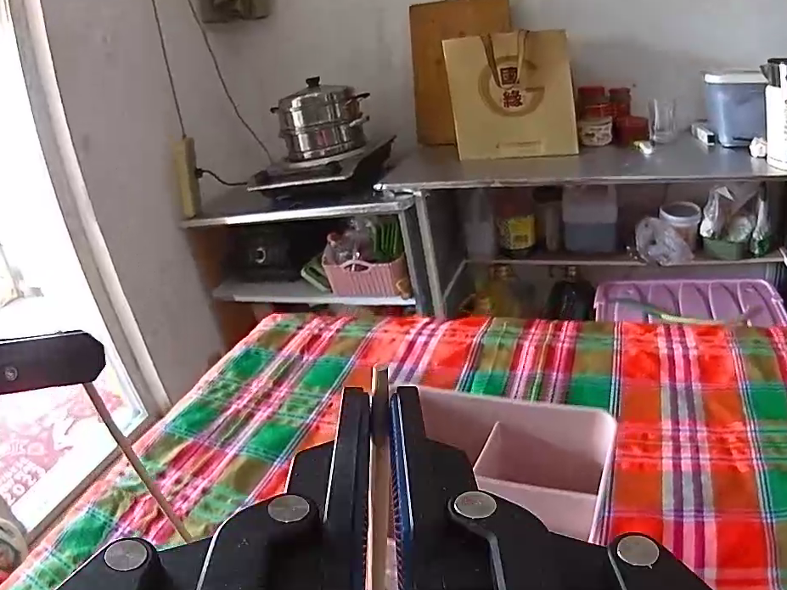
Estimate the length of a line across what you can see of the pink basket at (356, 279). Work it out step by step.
Physical span ≈ 22.5 cm
Opposite edges: (329, 282), (409, 276)
Span in the image = sqrt((409 - 329)^2 + (282 - 276)^2) = 80 px
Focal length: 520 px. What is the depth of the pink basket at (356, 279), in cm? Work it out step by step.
Depth = focal length * physical span / span in the image = 520 * 22.5 / 80 = 146.2 cm
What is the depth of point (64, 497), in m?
1.265
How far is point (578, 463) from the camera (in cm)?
27.9
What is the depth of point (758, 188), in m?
1.150
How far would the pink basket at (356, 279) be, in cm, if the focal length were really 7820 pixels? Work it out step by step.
Depth = focal length * physical span / span in the image = 7820 * 22.5 / 80 = 2199.4 cm
